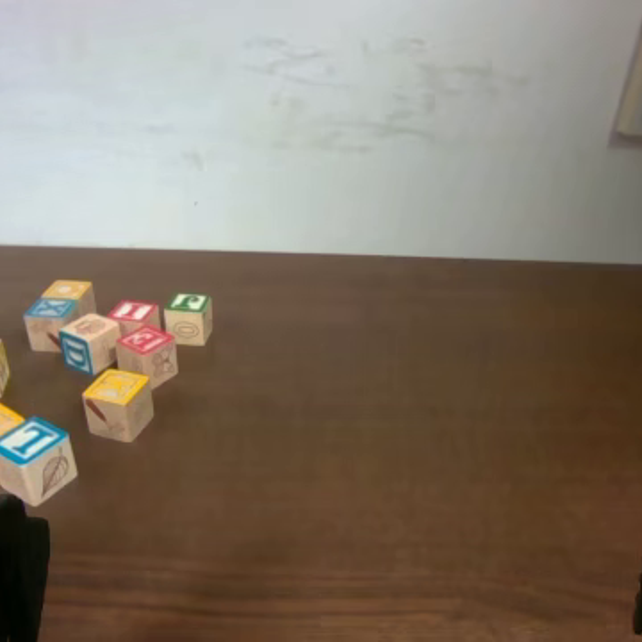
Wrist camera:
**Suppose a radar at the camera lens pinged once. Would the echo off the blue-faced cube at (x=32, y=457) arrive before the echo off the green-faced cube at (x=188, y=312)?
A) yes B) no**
A

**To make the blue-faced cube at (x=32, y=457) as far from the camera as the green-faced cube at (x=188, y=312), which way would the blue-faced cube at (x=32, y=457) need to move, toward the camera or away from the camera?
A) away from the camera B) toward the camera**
A

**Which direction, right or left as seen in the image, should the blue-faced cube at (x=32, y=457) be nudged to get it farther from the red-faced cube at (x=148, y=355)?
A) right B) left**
B

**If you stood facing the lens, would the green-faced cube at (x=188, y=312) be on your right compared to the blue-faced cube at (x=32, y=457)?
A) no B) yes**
A

